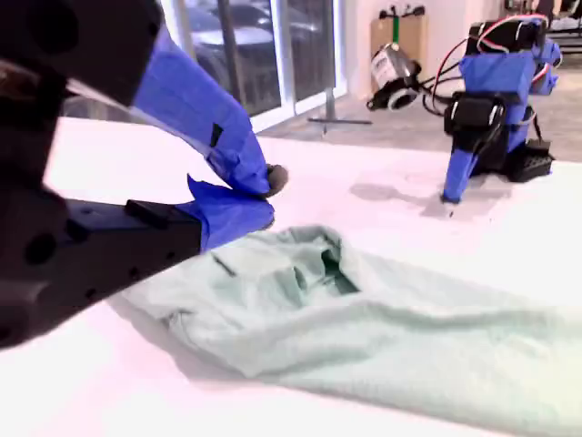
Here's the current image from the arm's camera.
proximity winner pixel (442, 413) vs pixel (403, 229) ... pixel (442, 413)
depth order pixel (432, 367) vs pixel (567, 196) - farther ... pixel (567, 196)
real distance pixel (567, 196) to pixel (406, 412) ... 38 cm
depth margin pixel (165, 370) over pixel (406, 412) ... 3 cm
pixel (298, 342) camera distance ... 23 cm
true distance pixel (403, 229) to pixel (442, 413) ... 22 cm
